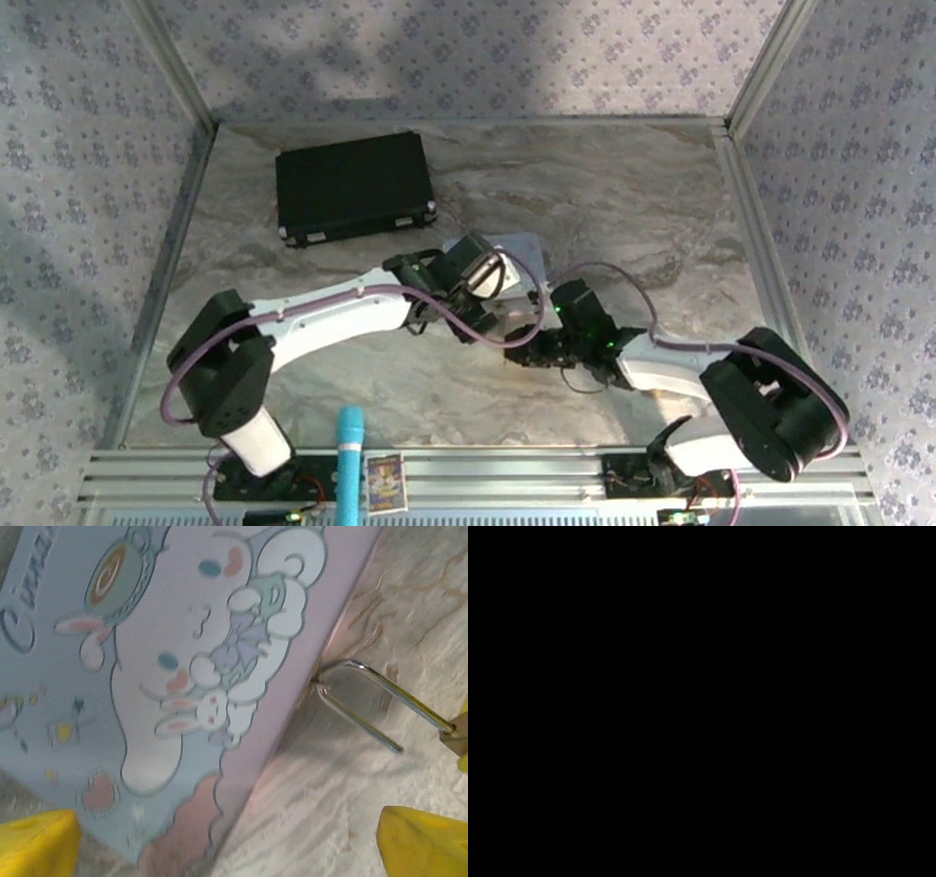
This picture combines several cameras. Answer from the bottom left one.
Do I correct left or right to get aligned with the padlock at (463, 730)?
Should be right.
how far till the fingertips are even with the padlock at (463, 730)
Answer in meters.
0.037 m more.
